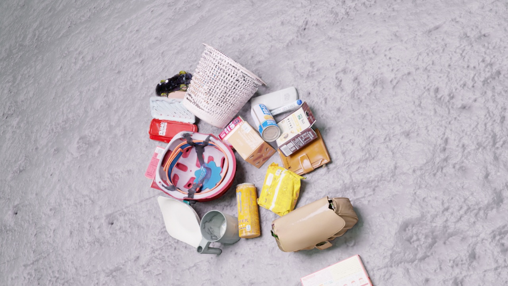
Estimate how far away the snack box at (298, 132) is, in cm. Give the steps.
Edge pixels: (276, 142), (314, 117)
Real size across the view ≈ 12.8 cm
Size in pixels = √((314 - 276)² + (142 - 117)²) = 45 px
Focal length ≈ 360 px
Depth = focal length × real size / size in pixels = 360 × 12.8 / 45 = 102.4 cm
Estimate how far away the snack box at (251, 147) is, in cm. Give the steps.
Edge pixels: (234, 128), (266, 161)
Real size across the view ≈ 13.3 cm
Size in pixels = √((266 - 234)² + (161 - 128)²) = 46 px
Depth = focal length × real size / size in pixels = 360 × 13.3 / 46 = 104.1 cm
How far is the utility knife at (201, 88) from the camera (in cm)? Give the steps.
Edge pixels: (185, 92), (225, 92)
Real size across the view ≈ 13.4 cm
Size in pixels = 225 - 185 = 40 px
Depth = focal length × real size / size in pixels = 360 × 13.4 / 40 = 120.6 cm
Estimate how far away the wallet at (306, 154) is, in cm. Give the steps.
Edge pixels: (282, 163), (325, 144)
Real size across the view ≈ 13.0 cm
Size in pixels = √((325 - 282)² + (163 - 144)²) = 47 px
Depth = focal length × real size / size in pixels = 360 × 13.0 / 47 = 99.6 cm
